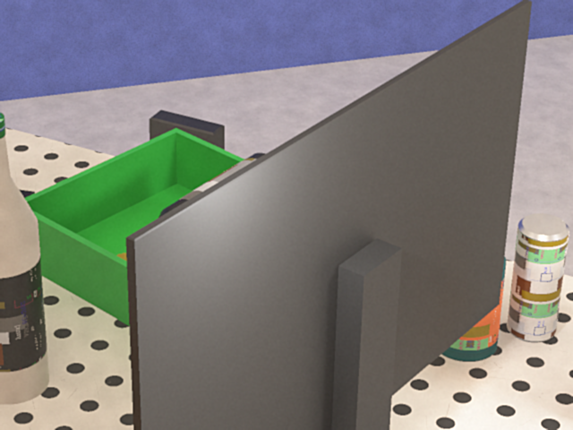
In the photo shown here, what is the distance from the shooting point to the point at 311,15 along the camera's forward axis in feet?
14.18

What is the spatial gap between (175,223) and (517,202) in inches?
109.58

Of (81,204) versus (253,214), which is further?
(81,204)

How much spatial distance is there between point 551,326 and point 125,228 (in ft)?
1.70

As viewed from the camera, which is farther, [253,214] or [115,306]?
[115,306]

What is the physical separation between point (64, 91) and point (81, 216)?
2460 millimetres

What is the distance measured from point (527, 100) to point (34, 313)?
2.92 metres

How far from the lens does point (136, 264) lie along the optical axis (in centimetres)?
101.4

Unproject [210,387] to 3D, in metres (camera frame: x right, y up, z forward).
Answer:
(-0.056, -0.129, 1.141)

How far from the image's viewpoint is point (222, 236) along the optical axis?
3.566 feet

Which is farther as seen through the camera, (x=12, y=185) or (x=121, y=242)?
(x=121, y=242)

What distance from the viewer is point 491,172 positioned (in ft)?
4.66

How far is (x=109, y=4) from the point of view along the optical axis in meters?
4.12

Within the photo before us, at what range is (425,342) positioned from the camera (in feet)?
4.67

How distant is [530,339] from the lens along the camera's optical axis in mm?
1628

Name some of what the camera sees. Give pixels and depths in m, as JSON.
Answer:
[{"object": "can", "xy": [537, 277], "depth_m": 1.588}]

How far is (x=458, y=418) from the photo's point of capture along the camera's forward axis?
4.984 ft

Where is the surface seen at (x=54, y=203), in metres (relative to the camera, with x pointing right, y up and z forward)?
(-0.267, 0.013, 1.758)
